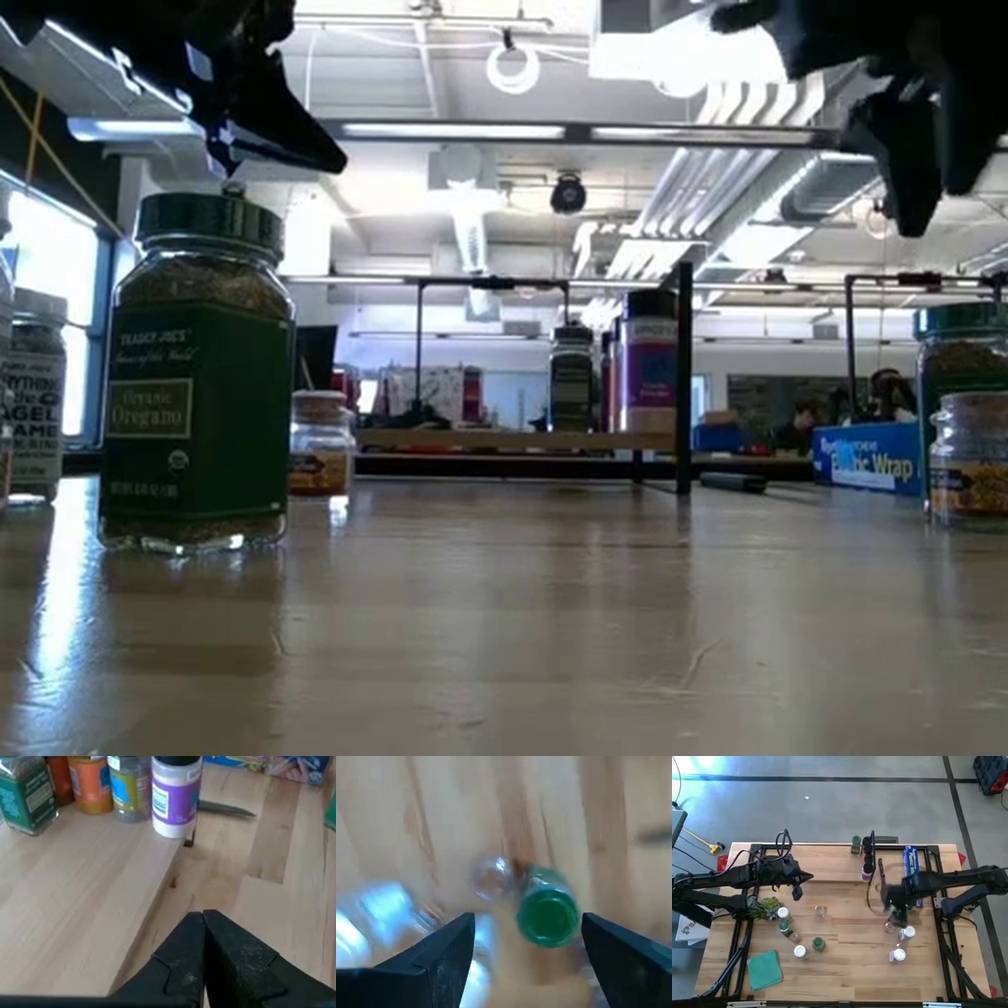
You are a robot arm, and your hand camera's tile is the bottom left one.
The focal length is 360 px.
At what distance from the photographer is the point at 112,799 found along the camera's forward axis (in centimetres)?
39.7

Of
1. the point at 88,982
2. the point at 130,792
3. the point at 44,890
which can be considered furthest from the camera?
the point at 130,792

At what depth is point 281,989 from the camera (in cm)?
6.2

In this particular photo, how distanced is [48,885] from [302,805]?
348 millimetres

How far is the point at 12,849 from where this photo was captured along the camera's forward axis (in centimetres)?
37.1

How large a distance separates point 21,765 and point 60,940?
16.4cm

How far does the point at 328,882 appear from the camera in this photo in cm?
40.6

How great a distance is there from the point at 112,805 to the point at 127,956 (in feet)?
0.59

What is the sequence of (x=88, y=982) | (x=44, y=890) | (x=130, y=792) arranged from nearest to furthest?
(x=88, y=982), (x=44, y=890), (x=130, y=792)

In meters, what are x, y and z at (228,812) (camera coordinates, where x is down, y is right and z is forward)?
(-0.092, 0.079, 0.477)

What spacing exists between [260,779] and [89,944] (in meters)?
0.36

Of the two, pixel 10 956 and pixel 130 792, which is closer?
pixel 10 956

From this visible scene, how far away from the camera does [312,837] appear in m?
0.45

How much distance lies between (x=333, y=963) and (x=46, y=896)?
274 millimetres

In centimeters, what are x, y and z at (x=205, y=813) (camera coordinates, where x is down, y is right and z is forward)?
(-9.1, 4.9, 47.8)

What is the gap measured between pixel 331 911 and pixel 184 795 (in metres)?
0.20

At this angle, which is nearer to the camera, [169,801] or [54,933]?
[54,933]

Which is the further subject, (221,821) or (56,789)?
(221,821)

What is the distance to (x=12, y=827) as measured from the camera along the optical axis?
384 millimetres

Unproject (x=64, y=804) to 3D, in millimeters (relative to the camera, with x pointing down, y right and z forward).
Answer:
(-88, -118, 409)

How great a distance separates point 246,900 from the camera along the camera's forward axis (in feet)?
1.28

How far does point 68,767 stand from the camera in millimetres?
373

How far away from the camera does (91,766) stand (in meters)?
0.36
